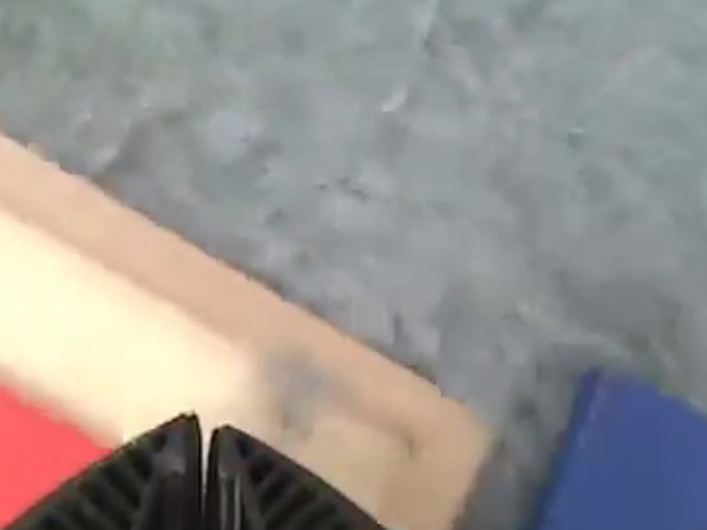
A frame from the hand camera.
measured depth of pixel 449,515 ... 16.1cm
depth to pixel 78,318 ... 15.2cm
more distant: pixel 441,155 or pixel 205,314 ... pixel 441,155
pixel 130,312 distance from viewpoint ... 15.5cm
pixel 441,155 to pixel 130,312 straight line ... 6.9cm
